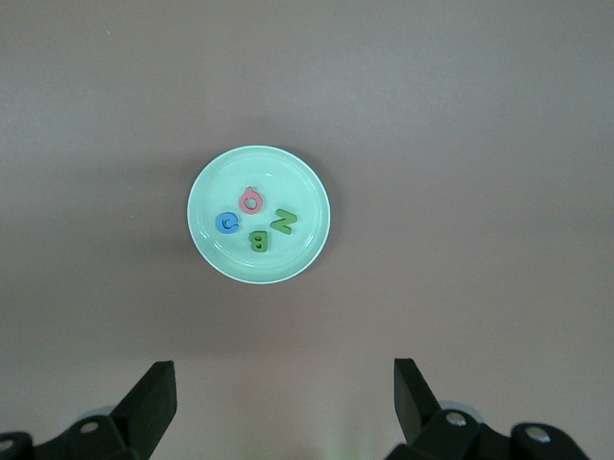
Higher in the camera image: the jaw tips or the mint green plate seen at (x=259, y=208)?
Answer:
the mint green plate seen at (x=259, y=208)
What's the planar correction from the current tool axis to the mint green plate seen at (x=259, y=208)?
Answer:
left by 57 millimeters and up by 50 millimeters
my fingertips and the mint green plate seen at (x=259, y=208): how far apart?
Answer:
384 millimeters
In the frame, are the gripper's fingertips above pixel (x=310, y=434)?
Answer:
yes
